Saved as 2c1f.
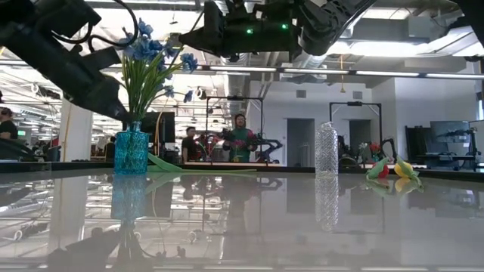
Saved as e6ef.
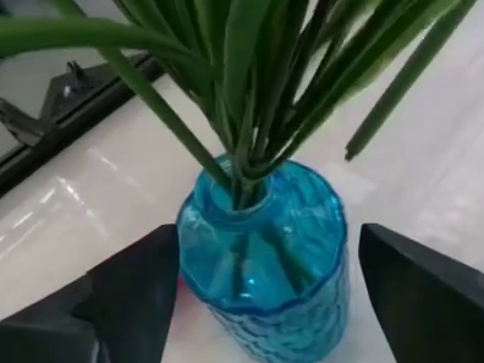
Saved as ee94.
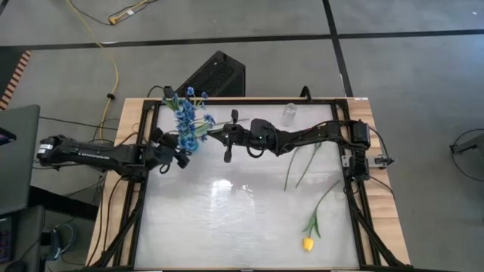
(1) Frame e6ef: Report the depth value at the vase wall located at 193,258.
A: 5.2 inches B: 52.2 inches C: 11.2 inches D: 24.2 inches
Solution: A
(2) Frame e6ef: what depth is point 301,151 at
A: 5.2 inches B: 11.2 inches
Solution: B
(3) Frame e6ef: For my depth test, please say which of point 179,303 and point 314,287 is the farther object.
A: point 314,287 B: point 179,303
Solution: B
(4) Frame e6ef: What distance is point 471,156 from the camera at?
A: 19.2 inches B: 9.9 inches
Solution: B
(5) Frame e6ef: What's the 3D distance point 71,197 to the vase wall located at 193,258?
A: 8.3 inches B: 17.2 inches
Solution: A
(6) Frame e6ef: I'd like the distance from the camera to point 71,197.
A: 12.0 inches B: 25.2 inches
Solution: A
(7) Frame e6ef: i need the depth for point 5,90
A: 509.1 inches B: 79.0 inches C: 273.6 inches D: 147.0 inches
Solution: B
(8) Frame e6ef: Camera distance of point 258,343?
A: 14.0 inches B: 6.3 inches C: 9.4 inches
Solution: B
